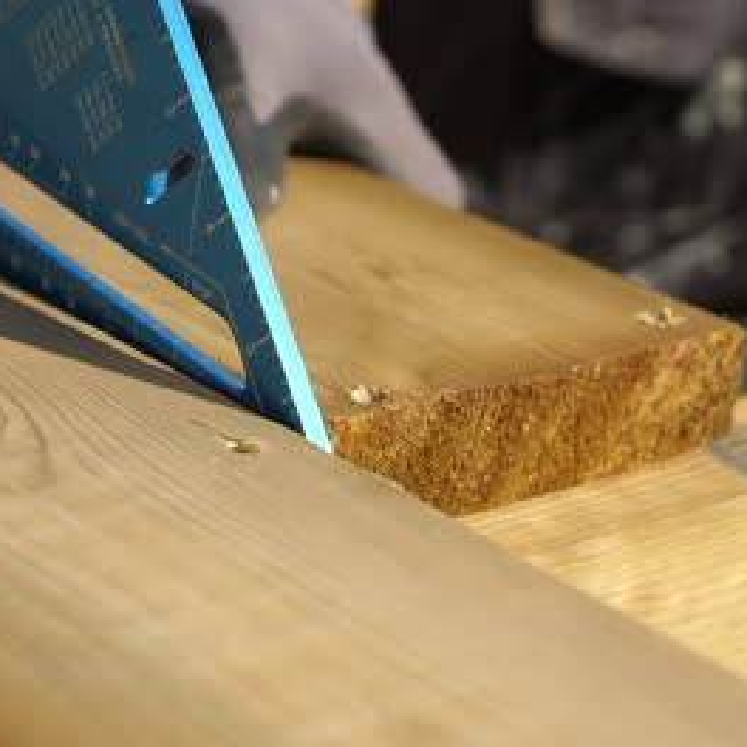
**distance camera the wood plank at <488, 346>
Round it.**
86 centimetres.

**distance camera the spot at <86, 468>
Round it.**
72 centimetres.

**distance camera the spot at <307, 125>
Round it.**
105 centimetres.

**distance camera the spot at <162, 598>
Round it.**
67 centimetres.

**distance camera the spot at <496, 635>
Round it.**
66 centimetres.

